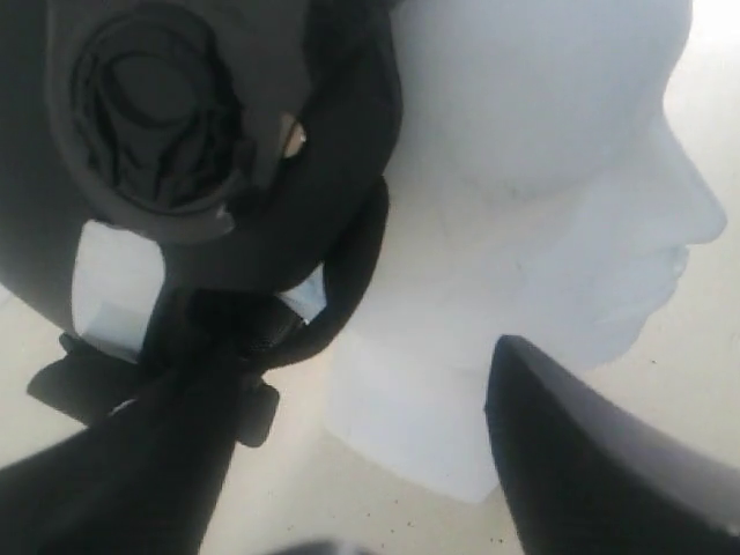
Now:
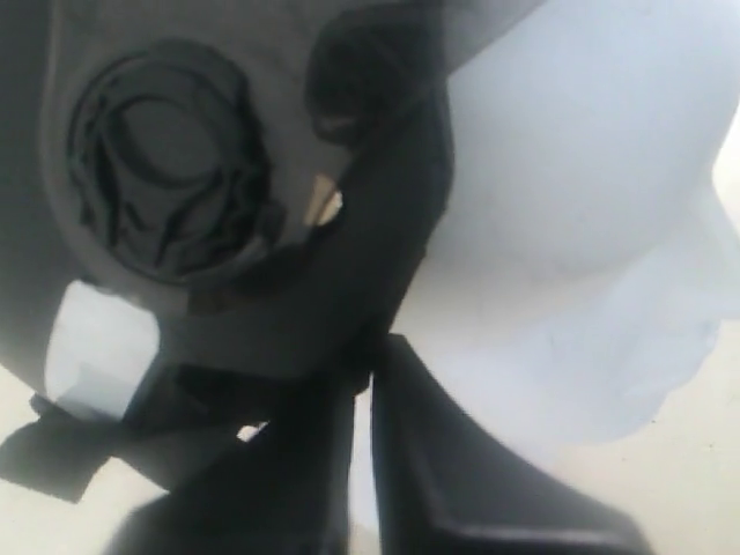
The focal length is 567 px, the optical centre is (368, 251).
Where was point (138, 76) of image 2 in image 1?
[127, 35]
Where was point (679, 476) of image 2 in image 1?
[674, 410]
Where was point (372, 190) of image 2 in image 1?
[331, 125]
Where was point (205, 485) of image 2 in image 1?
on the gripper
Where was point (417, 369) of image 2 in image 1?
on the gripper
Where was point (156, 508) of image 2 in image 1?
on the gripper
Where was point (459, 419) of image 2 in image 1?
on the gripper
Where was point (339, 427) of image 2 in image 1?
on the gripper
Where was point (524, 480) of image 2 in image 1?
on the gripper
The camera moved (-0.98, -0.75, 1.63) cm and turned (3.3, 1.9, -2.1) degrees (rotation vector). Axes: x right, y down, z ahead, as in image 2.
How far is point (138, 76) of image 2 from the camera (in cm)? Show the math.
Match in image 1: (127, 35)
Lens distortion: small
With the camera's turn undone = (127, 35) rotated by (-3.3, -1.9, 2.1) degrees = (117, 60)
Shift in x = 117 - 138 = -21 px
Pixels from centre = 117 - 368 = -251 px
Depth = (focal length × move right - pixels from centre × move ahead) / shift = (567 × (-0.98) - (-251) × 1.63) / (-21) = (-555.66 - (-409.13)) / (-21) = -146.53 / (-21) = 7.0 cm
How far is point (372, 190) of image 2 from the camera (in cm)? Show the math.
Match in image 1: (331, 125)
Lens distortion: small
With the camera's turn undone = (331, 125) rotated by (-3.3, -1.9, 2.1) degrees = (317, 157)
Shift in x = 317 - 372 = -55 px
Pixels from centre = 317 - 368 = -51 px
Depth = (focal length × move right - pixels from centre × move ahead) / shift = (567 × (-0.98) - (-51) × 1.63) / (-55) = (-555.66 - (-83.13)) / (-55) = -472.53 / (-55) = 8.6 cm
